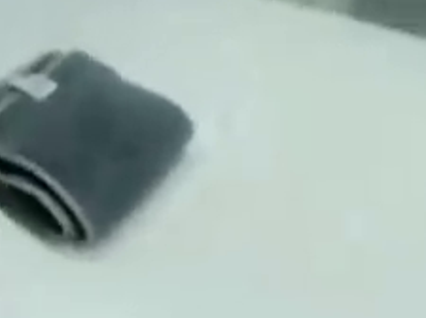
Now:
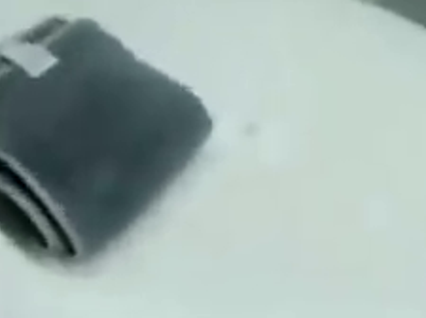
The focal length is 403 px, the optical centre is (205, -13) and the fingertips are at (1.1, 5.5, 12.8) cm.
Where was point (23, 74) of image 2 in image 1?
[30, 99]
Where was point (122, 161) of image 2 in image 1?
[121, 162]
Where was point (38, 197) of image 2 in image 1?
[54, 191]
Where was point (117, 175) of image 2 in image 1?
[118, 173]
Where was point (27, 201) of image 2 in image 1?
[43, 194]
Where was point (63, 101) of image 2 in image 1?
[65, 117]
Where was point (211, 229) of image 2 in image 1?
[203, 216]
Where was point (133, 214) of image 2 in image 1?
[134, 205]
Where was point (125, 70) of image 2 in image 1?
[116, 90]
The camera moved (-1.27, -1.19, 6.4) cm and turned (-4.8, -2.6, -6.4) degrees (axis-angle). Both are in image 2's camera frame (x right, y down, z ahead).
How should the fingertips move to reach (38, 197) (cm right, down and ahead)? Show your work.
Same point in image 1: (54, 191)
Lens distortion: large, but it has little effect on this depth
Without the rotation = (54, 191) rotated by (4.8, 2.6, 6.4) degrees = (61, 131)
Shift in y = 131 − 197 = -66 px
Pixels from centre = 131 − (-13) = 144 px
Depth = (focal length × move down − pixels from centre × move ahead) ÷ shift = (403 × (-1.19) − 144 × 6.4) ÷ (-66) = (-479.57 − 921.6) ÷ (-66) = -1401.17 ÷ (-66) = 21.2 cm
Right of the camera ≈ -10.5 cm
Down from the camera ≈ 13.2 cm
Offset = (right, down, depth) − fingertips = (-10.5, 13.2, 21.2) − (1.1, 5.5, 12.8) = (-11.6, 7.7, 8.4) cm
Would closing now pinch that exact spot? no
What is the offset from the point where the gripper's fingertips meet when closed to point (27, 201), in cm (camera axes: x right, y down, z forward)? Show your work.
Same point in image 1: (43, 194)
Lens distortion: large, but it has little effect on this depth
Without the rotation = (43, 194) rotated by (4.8, 2.6, 6.4) degrees = (50, 133)
Shift in y = 133 − 201 = -68 px
Pixels from centre = 133 − (-13) = 146 px
Depth = (focal length × move down − pixels from centre × move ahead) ÷ shift = (403 × (-1.19) − 146 × 6.4) ÷ (-68) = (-479.57 − 934.4) ÷ (-68) = -1413.97 ÷ (-68) = 20.8 cm
Right of the camera ≈ -11.2 cm
Down from the camera ≈ 13.4 cm
Offset = (right, down, depth) − fingertips = (-11.2, 13.4, 20.8) − (1.1, 5.5, 12.8) = (-12.3, 7.9, 8.0) cm
Would closing now pinch that exact spot? no
